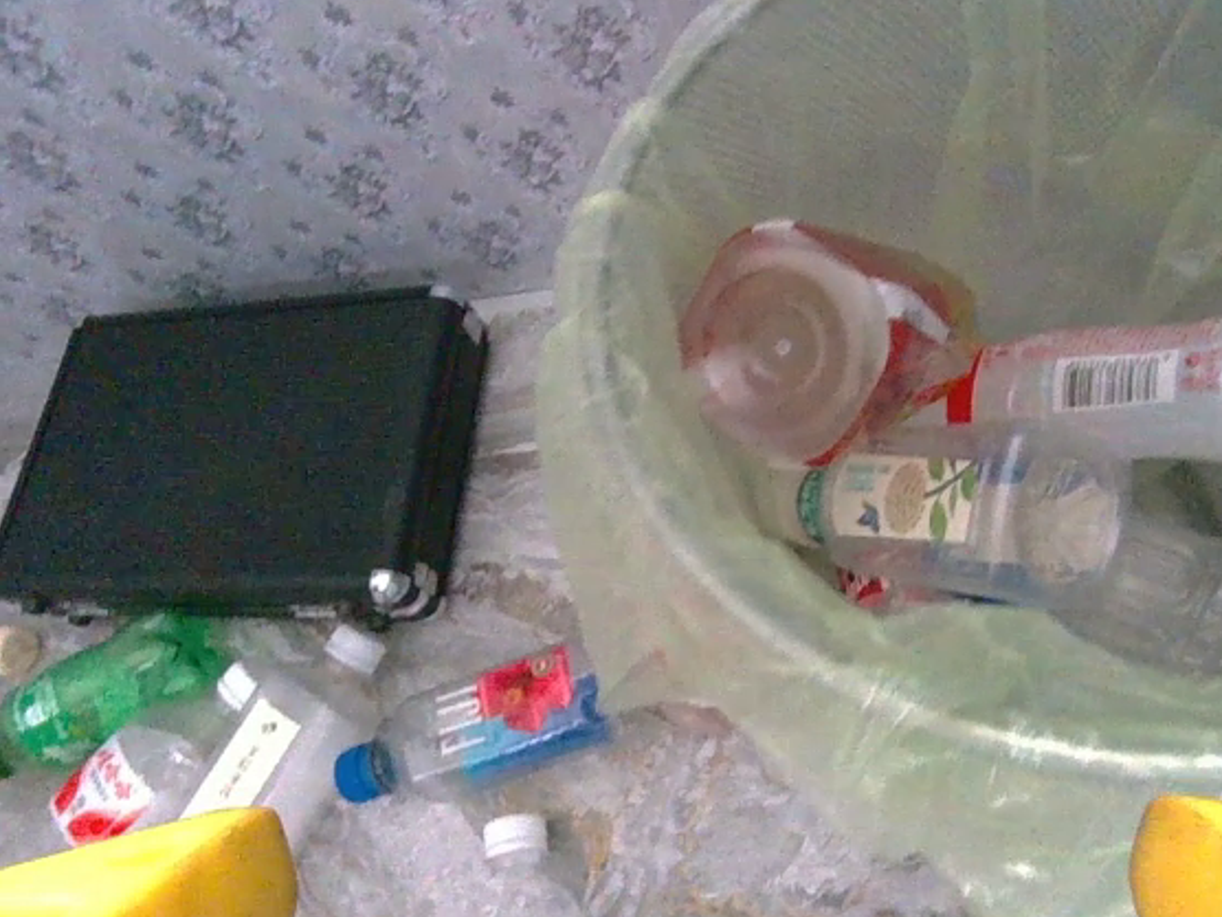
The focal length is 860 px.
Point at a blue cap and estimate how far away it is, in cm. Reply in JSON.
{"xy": [361, 766], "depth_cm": 45.4}
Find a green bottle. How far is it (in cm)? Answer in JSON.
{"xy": [165, 656], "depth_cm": 50.0}
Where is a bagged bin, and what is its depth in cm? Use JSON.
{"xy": [1143, 157], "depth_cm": 31.7}
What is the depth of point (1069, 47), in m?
0.29
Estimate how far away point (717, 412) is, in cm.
26.9
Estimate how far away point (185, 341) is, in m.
0.56
